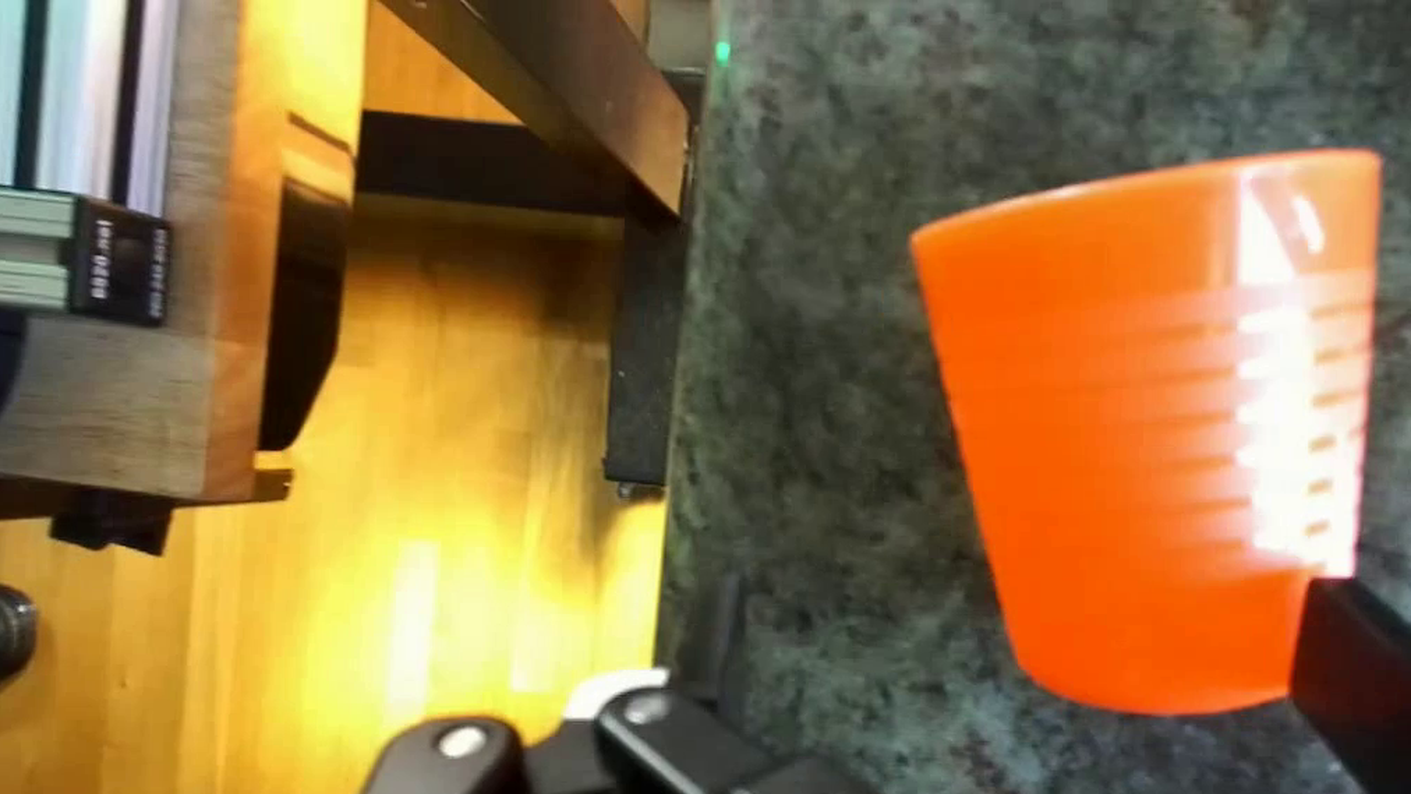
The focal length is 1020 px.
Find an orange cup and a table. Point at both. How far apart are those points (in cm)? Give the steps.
Orange cup: pixel (1152, 447), depth ~ 15.4 cm
Table: pixel (817, 350), depth ~ 22.4 cm
Difference across the image ~ 5.7 cm
Depth difference = 22.4 - 15.4 = 7.0 cm
Total distance = sqrt(difference across the image**2 + depth difference**2) = sqrt(5.7**2 + 7.0**2) = 9.0 cm
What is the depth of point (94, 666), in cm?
128.9
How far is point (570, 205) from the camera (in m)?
1.102
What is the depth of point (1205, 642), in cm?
16.3
